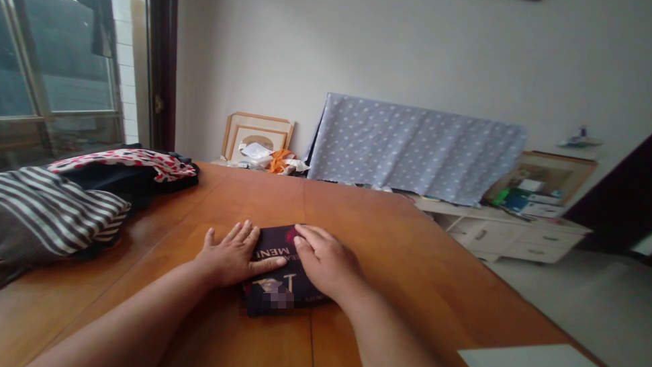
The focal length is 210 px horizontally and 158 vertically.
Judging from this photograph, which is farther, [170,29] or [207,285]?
[170,29]

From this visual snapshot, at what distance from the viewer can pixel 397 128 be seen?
143.6 centimetres

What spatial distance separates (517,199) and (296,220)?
6.970ft

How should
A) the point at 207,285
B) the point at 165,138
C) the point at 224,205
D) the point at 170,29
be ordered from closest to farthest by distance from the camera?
the point at 207,285
the point at 224,205
the point at 170,29
the point at 165,138

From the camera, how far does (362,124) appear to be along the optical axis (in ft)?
4.49

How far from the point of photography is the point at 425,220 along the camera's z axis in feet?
2.61

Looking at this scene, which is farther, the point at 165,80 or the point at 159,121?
the point at 159,121

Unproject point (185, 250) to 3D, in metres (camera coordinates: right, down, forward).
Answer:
(-0.264, 0.168, 0.376)

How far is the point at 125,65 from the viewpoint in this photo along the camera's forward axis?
3.029 ft

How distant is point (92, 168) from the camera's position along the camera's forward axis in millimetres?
401

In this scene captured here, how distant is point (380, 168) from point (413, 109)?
1.710 ft

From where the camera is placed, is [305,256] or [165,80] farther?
[165,80]

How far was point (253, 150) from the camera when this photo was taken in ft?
4.86

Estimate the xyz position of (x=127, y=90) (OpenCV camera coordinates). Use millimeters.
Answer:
(-1184, -737, 1023)

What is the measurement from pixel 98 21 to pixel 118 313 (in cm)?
260.5

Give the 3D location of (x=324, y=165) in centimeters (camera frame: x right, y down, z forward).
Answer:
(-2.4, -16.8, 145.6)

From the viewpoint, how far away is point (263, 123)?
147.1 centimetres

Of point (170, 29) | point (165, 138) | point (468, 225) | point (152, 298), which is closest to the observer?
point (152, 298)

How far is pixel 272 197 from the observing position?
0.68 m

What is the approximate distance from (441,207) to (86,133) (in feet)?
8.71

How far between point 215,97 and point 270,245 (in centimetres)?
146.9

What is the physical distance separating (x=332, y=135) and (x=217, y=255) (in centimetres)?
119.9

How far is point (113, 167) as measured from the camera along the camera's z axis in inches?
16.96
